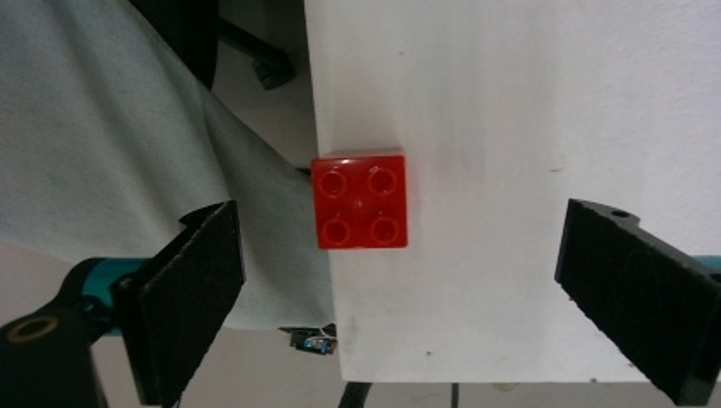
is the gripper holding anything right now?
No, the jaws are open with nothing between them in contact.
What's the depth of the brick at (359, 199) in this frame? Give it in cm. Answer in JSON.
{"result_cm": 12.5}
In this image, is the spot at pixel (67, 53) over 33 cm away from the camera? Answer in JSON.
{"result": false}
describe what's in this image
A red toy brick with four studs sits at the edge of a white surface between two open black gripper fingers, with grey fabric hanging on the left and the floor visible below.
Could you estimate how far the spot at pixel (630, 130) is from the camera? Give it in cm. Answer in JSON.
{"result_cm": 15.0}
